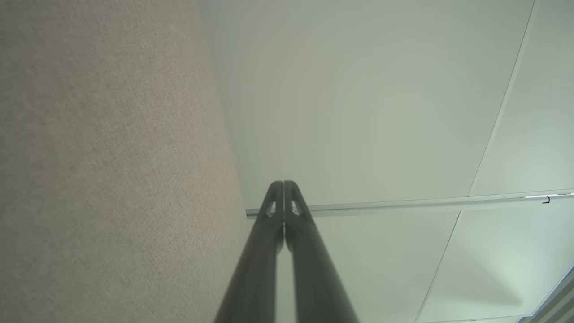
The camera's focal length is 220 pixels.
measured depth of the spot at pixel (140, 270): 183 mm
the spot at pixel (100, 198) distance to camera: 150 mm
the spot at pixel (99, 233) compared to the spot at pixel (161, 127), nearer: the spot at pixel (99, 233)
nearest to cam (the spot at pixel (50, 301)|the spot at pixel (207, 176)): the spot at pixel (50, 301)
